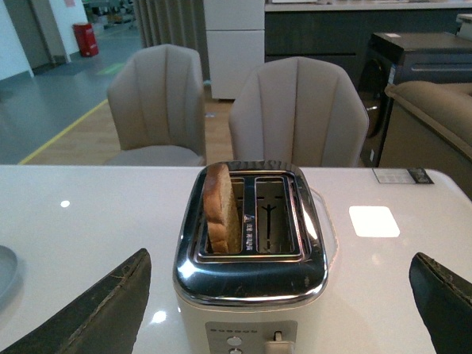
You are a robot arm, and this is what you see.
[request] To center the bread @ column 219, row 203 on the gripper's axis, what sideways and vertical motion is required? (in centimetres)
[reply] 4.5 left, 10.9 down
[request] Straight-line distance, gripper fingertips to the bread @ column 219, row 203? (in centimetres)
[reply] 23.9
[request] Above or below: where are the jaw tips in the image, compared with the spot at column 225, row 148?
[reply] below
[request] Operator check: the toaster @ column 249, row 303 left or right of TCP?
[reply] left
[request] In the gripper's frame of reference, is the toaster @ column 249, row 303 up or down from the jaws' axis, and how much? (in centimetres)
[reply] 14.9 down
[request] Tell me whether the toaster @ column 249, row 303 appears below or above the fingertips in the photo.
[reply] below
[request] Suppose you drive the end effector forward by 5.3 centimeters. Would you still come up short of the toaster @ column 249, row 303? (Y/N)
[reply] Y
